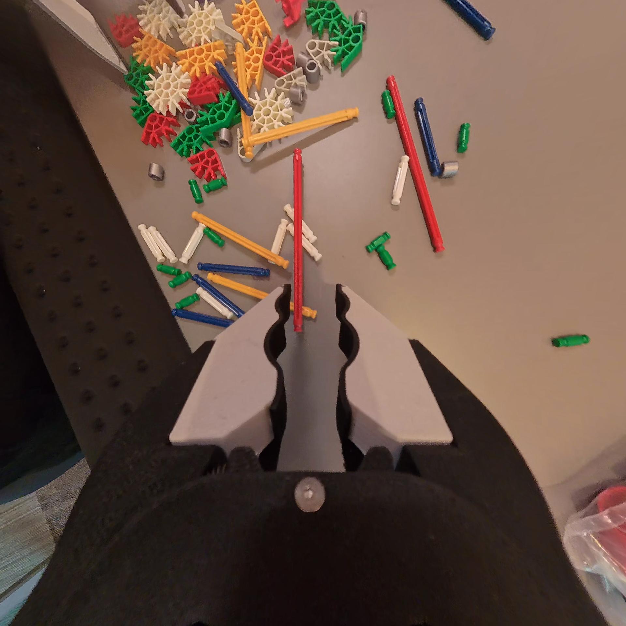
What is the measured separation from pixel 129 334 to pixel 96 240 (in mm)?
75

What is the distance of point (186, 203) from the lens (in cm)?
20.7

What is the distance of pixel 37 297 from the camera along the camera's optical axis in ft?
0.640

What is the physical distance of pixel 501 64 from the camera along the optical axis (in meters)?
0.183

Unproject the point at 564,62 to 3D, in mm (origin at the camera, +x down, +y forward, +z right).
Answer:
(-170, 178, 170)

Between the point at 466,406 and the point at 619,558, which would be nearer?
the point at 466,406

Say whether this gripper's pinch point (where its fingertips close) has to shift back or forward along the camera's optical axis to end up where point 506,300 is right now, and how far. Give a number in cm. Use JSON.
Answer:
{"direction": "forward", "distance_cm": 2.4}

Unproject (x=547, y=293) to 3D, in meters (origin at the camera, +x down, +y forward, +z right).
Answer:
(-0.013, 0.174, 0.155)

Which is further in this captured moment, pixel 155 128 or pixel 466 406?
pixel 155 128

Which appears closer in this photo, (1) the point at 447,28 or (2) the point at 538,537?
(2) the point at 538,537

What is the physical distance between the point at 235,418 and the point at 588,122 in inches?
10.90

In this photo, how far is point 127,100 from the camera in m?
0.216

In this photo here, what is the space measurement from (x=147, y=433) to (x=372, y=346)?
0.069m

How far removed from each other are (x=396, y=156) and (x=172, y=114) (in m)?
0.177

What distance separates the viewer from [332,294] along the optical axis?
191 millimetres

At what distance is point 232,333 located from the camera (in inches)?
3.78

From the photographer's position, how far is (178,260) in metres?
0.206

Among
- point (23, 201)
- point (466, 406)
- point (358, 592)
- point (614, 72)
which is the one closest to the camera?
point (358, 592)

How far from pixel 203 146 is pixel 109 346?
16.7 cm

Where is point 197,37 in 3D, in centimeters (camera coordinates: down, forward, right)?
(-21.5, 20.5, -9.1)

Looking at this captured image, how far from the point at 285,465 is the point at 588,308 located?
228mm

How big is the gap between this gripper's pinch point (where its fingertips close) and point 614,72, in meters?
0.247

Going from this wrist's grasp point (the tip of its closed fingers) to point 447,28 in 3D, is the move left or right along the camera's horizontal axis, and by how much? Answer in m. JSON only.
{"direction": "right", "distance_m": 0.096}

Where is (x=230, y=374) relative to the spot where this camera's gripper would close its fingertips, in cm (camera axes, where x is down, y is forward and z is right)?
(3.3, -7.3, -2.6)

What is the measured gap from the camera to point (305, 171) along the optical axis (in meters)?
0.197

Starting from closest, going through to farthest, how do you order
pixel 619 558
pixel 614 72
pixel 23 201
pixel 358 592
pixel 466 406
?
pixel 358 592 < pixel 466 406 < pixel 619 558 < pixel 614 72 < pixel 23 201

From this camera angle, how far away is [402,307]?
0.185 metres
